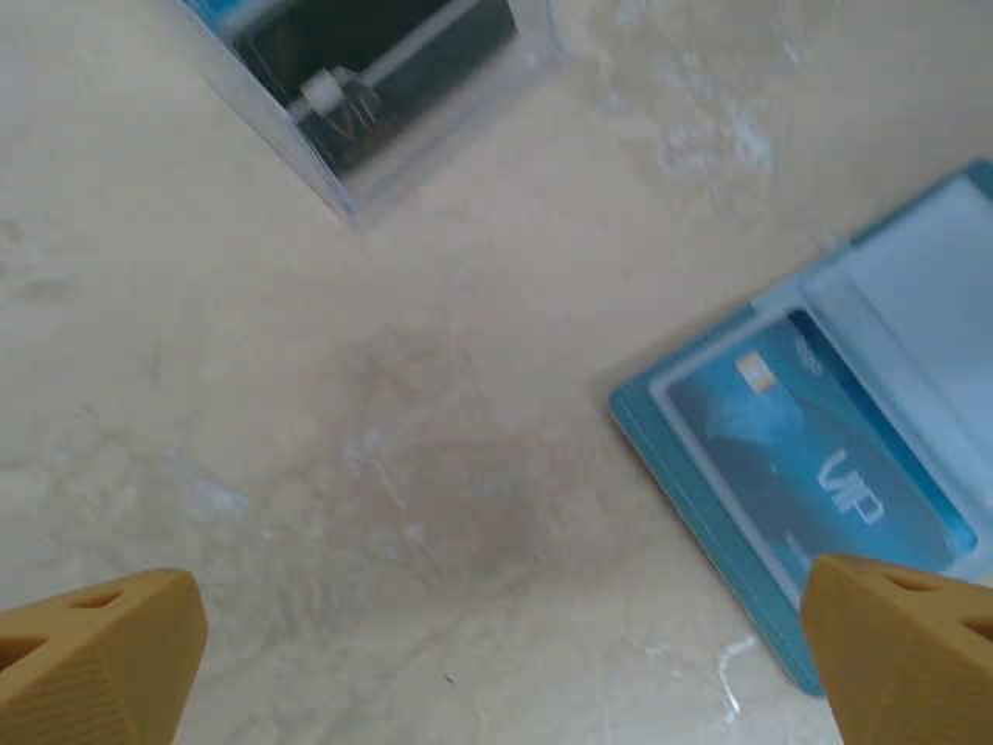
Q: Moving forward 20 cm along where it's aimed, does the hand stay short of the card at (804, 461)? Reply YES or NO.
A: NO
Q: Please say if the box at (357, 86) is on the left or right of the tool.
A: Going by the photo, left.
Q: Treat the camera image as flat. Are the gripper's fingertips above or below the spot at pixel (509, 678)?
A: The gripper's fingertips appear above the spot at pixel (509, 678) in the camera image.
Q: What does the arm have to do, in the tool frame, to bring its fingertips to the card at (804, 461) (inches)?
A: The gripper should go 3.6 in right, 1.3 in down and 3.2 in forward.
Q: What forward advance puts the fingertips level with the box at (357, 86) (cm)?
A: 14.6 cm along the approach axis.
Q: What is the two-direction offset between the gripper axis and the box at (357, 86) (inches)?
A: The in-plane displacement from the gripper axis to the box at (357, 86) amounts to 1.8 in left and 2.7 in up.
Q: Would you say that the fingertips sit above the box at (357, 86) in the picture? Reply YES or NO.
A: NO.
